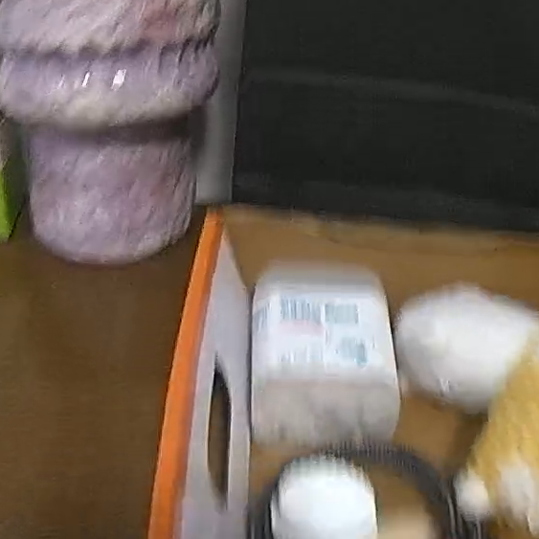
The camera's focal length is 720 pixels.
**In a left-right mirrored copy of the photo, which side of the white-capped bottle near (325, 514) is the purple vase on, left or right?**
right

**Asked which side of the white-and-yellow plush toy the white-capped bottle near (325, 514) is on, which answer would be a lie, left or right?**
right

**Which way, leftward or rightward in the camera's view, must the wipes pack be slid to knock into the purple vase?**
leftward

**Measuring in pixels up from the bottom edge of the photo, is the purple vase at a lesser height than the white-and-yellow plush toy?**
no

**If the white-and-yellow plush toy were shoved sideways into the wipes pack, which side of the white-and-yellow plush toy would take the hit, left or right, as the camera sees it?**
left

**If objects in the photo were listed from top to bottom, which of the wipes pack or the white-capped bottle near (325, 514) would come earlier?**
the wipes pack

